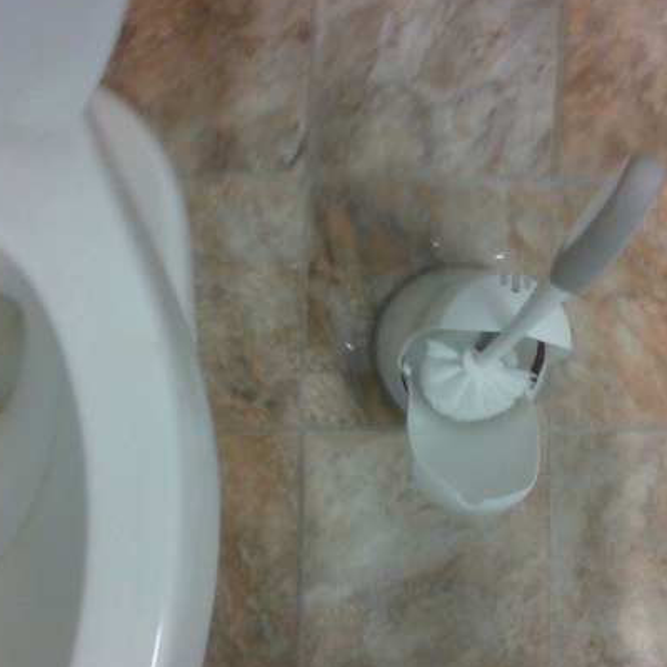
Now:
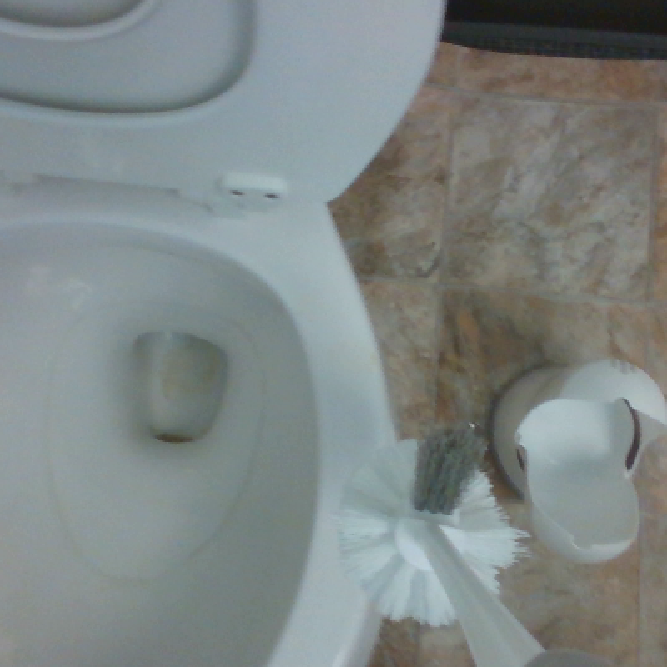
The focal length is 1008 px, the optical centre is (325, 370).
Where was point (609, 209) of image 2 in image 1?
[508, 61]
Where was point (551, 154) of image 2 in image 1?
out of view
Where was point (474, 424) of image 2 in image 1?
[353, 345]
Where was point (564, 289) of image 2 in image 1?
[455, 170]
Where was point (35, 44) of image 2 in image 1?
out of view
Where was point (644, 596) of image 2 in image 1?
[557, 519]
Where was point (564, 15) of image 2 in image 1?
out of view
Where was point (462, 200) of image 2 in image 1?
[326, 63]
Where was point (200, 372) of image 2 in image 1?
out of view
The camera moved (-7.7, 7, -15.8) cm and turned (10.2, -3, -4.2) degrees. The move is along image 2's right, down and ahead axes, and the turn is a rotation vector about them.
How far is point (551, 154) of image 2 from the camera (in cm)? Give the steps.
In image 1: out of view, so can't triangulate
Depth by eye ~ 98.0 cm
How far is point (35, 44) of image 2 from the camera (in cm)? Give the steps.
In image 1: out of view, so can't triangulate
Depth by eye ~ 49.3 cm
